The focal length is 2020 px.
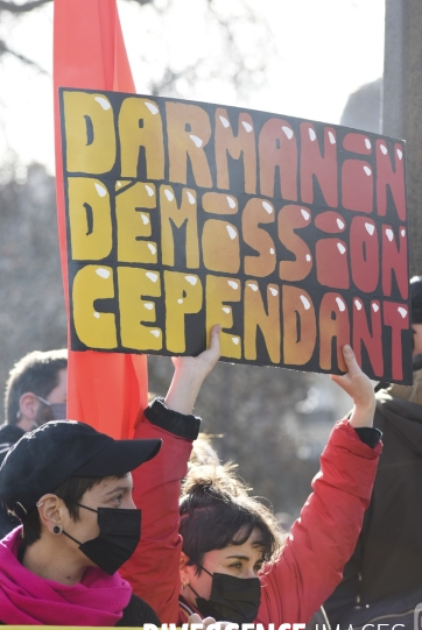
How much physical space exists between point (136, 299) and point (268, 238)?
23.1 inches

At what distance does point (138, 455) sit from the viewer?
4.49 meters

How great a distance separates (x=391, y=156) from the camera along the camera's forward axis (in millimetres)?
6208

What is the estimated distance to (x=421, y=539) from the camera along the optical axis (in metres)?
6.03

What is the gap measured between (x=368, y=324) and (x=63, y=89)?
3.96ft

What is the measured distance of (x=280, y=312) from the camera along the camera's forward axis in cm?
567

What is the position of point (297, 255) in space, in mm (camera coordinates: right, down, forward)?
(249, -171, 5792)

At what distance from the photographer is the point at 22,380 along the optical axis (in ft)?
25.9

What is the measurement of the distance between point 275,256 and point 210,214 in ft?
0.87

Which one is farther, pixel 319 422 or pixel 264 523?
pixel 319 422

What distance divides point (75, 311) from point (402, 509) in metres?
1.43

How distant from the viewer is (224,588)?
518cm

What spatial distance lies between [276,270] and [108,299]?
2.22 ft

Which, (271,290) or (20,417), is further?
(20,417)

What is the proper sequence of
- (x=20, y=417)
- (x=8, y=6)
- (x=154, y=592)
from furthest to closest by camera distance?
(x=8, y=6)
(x=20, y=417)
(x=154, y=592)

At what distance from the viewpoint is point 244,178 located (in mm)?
5694

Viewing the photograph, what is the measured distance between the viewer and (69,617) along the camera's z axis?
4.27 metres

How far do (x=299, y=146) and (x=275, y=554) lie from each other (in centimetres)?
120

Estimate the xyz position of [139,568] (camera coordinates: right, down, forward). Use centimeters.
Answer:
(-17, 61, 486)

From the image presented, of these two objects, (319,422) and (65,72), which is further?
(319,422)

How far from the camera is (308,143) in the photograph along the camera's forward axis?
5911 millimetres

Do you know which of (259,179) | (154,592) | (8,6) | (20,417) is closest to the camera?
(154,592)

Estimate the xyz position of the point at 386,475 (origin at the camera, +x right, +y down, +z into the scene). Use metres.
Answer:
(0.53, 0.49, 6.11)
